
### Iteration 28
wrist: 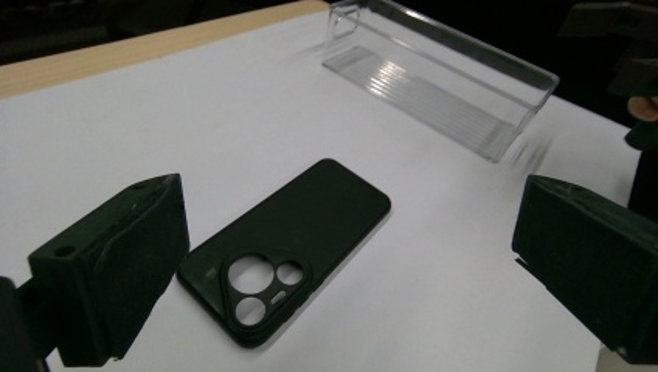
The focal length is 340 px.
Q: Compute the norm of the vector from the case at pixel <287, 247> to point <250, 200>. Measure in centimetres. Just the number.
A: 5.7
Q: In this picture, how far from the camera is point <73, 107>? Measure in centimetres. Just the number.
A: 31.2

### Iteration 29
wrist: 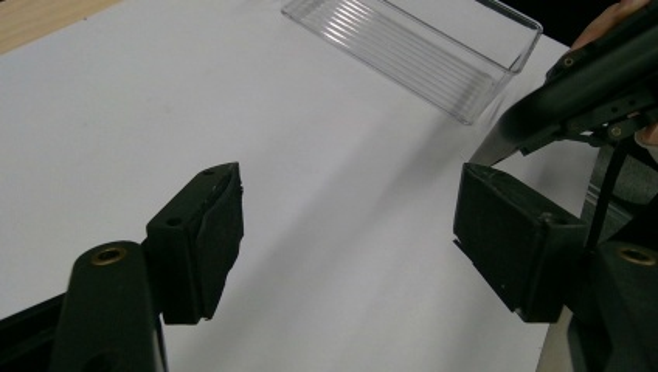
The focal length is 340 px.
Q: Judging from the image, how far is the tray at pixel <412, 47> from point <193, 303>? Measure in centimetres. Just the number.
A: 39.6
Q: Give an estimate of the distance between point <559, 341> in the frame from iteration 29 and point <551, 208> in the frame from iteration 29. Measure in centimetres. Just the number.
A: 24.6
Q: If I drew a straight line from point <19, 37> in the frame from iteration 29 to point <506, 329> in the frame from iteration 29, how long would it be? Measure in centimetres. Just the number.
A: 50.1
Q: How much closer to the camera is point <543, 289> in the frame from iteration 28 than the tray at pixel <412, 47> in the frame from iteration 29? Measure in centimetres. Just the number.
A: 12.9
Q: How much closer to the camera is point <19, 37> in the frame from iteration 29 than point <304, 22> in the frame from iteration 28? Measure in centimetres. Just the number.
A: 21.6
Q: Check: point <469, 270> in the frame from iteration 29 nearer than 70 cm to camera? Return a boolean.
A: true
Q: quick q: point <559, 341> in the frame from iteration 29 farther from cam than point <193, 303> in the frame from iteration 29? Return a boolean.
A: true
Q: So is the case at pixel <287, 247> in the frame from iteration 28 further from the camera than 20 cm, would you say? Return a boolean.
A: true
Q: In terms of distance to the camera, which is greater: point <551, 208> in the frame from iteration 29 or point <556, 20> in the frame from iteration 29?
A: point <556, 20> in the frame from iteration 29
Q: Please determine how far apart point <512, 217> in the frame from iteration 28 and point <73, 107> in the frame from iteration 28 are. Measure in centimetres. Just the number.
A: 42.4
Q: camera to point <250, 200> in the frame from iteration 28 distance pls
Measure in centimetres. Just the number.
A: 27.4
